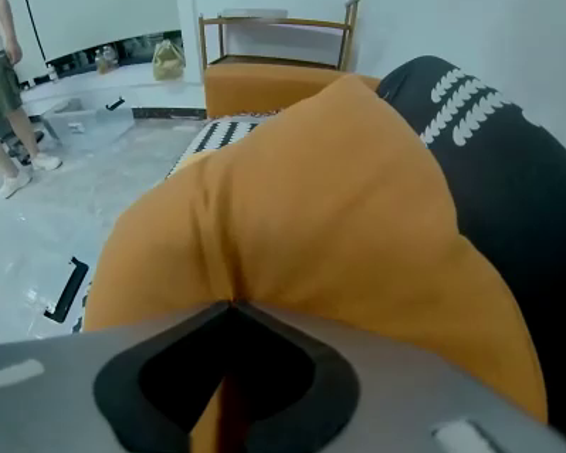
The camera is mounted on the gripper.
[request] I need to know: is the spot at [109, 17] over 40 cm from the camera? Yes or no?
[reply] yes
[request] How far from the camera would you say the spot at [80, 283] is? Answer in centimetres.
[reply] 58.5 cm
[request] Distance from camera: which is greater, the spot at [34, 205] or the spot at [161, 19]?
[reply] the spot at [161, 19]
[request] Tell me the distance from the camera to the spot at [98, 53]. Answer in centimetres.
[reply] 94.6 cm
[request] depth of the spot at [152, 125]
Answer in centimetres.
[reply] 128.5 cm
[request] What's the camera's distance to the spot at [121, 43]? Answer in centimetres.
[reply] 110.6 cm
